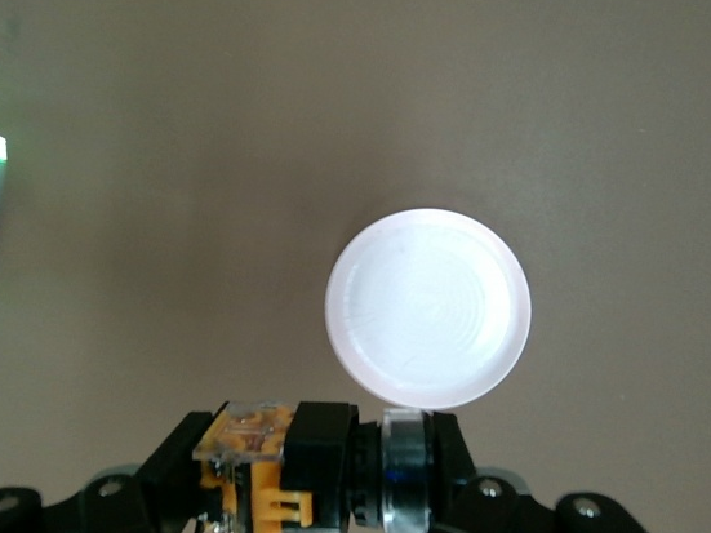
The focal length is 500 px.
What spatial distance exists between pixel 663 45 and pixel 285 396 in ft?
1.547

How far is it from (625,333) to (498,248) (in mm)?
138

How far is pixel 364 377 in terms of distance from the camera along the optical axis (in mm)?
476

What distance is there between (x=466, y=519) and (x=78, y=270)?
0.530 meters

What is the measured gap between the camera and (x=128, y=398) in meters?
0.528

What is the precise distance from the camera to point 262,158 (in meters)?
0.483

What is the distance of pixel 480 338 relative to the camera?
0.461 m

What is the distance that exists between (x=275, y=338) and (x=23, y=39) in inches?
16.03

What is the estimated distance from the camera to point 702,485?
0.451 m

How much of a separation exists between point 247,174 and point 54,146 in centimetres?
21.3

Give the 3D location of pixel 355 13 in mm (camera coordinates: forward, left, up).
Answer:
(457, 0, 236)

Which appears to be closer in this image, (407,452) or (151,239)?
(407,452)

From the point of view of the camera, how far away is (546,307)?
45.7cm

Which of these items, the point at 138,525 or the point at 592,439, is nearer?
the point at 138,525

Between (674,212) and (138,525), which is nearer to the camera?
(138,525)

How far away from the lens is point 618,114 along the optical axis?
1.419 ft

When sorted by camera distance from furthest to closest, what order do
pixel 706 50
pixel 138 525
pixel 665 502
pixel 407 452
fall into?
pixel 665 502 > pixel 706 50 > pixel 407 452 > pixel 138 525

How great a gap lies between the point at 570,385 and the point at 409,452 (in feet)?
1.243

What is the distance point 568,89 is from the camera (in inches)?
17.19

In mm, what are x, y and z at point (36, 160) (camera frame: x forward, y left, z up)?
(520, 336, 112)

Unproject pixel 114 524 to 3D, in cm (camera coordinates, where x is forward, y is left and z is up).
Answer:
(10.0, 4.8, -5.2)

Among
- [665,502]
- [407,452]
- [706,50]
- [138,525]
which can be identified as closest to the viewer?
[138,525]

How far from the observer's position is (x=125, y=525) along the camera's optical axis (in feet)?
0.325
